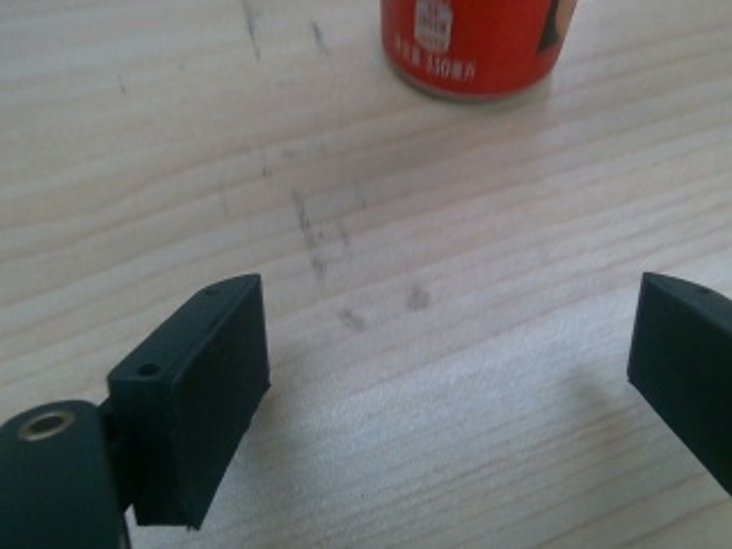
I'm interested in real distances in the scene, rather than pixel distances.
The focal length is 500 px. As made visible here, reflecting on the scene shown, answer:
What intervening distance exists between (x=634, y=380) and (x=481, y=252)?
4.7 cm

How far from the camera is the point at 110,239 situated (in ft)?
0.451

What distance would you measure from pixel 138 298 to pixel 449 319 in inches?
3.10

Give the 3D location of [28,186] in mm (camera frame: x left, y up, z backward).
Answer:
(96, 25, -147)

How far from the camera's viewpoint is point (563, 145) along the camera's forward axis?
0.465 feet

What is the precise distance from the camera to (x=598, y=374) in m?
0.114

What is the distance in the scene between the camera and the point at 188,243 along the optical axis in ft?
0.445

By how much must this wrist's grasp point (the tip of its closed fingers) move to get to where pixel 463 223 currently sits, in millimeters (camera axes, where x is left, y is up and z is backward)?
(-9, 21, -18)

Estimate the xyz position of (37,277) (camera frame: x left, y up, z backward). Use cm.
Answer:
(8.5, -0.1, -13.4)

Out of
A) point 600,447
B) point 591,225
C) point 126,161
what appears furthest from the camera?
point 126,161

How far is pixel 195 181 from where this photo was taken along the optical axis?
5.69 inches

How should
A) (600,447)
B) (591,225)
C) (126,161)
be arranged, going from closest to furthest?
(600,447) < (591,225) < (126,161)

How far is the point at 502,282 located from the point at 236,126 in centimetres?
9.2

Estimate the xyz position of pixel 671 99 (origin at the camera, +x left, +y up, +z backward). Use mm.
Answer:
(-96, 55, -149)

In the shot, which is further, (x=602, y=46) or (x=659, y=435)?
(x=602, y=46)

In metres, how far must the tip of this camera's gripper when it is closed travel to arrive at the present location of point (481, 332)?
0.015

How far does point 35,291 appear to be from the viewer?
5.19 inches

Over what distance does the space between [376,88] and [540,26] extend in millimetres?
51

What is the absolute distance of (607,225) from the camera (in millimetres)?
128

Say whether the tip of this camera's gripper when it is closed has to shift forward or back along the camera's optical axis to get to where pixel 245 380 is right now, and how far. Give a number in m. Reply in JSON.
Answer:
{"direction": "back", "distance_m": 0.026}

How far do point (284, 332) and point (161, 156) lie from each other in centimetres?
6.8

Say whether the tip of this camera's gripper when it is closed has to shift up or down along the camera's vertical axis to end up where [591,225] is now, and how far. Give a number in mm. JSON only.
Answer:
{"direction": "up", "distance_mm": 21}

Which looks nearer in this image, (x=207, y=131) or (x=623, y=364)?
(x=623, y=364)

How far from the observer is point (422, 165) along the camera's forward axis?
14.0 centimetres

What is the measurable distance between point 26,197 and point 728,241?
0.631ft

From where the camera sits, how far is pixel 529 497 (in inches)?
4.07
